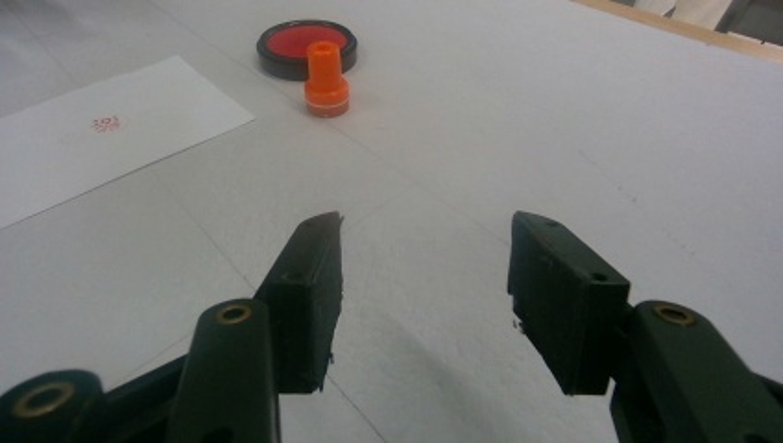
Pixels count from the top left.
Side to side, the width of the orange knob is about 0.02 meters.
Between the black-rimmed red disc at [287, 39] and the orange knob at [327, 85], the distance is 0.08 meters.
